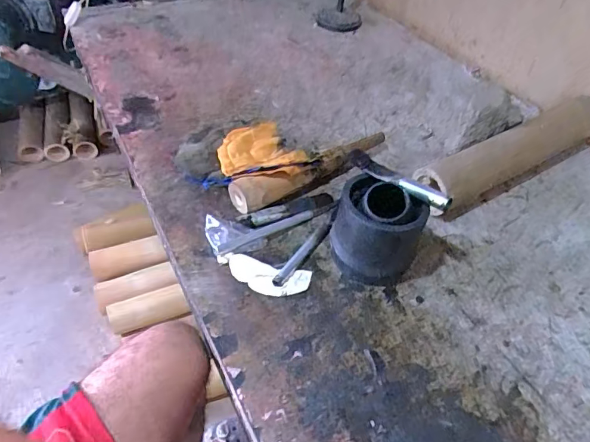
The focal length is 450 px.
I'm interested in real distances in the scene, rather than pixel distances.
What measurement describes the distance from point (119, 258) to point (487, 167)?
0.852 metres

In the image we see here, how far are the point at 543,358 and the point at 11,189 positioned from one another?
1442mm

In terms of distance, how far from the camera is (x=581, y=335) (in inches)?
21.25

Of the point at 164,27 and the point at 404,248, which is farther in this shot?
the point at 164,27

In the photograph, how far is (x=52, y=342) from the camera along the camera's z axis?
1.054 m

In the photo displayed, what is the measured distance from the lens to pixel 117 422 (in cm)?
45.5

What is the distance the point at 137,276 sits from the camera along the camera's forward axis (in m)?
1.061

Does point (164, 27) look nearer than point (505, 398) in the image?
No

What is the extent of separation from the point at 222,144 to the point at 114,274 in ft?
1.838

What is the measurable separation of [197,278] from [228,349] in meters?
0.108

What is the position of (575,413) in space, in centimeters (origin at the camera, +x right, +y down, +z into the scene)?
(29.3, 20.1, 47.2)

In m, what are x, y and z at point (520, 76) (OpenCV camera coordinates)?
(0.453, -0.290, 0.906)

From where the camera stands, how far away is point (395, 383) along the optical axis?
0.482 metres

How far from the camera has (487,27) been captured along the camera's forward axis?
0.916m

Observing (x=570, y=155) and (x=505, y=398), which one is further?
(x=570, y=155)

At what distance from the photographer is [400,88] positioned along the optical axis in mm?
892

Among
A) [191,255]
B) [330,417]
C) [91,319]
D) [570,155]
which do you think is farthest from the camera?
[91,319]

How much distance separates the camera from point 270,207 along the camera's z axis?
2.065 feet

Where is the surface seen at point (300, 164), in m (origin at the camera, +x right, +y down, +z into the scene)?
(0.007, -0.078, 0.627)

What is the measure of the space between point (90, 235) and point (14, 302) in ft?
0.801

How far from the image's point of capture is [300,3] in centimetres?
122.5

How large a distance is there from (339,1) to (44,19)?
870mm

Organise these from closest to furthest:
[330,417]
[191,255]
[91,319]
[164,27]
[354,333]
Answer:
[330,417], [354,333], [191,255], [164,27], [91,319]
